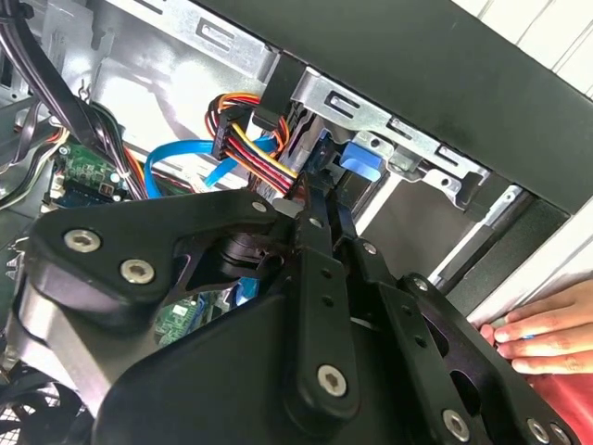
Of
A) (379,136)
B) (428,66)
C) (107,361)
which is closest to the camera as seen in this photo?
(107,361)

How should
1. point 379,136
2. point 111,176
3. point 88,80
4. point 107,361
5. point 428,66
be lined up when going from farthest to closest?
1. point 111,176
2. point 88,80
3. point 379,136
4. point 428,66
5. point 107,361

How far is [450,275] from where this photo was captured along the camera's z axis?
168 millimetres

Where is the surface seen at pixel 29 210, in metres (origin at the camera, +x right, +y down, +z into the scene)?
(-0.242, -0.008, 0.330)

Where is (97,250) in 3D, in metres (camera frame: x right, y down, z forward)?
(-0.039, 0.006, 0.072)

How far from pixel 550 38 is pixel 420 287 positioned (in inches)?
10.66

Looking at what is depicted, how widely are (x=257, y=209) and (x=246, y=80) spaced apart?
202 millimetres

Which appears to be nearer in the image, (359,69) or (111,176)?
(359,69)

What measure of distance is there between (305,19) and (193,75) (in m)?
0.198

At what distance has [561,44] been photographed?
27.9 centimetres

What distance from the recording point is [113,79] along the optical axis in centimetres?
28.2

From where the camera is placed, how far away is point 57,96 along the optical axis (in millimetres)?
167

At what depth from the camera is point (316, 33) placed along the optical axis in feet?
0.369

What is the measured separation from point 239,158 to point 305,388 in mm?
117

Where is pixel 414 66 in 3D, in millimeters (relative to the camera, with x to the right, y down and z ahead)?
(38, -49, 117)

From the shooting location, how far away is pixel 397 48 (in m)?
0.115

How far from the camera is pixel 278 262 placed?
0.117 metres

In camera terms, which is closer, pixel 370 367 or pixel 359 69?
pixel 370 367

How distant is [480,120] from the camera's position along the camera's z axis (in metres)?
0.127

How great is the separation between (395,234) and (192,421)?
0.218 m

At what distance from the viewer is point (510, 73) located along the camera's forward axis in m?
0.119

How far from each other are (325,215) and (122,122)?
23.9 cm

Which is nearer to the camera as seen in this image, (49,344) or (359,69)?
(49,344)
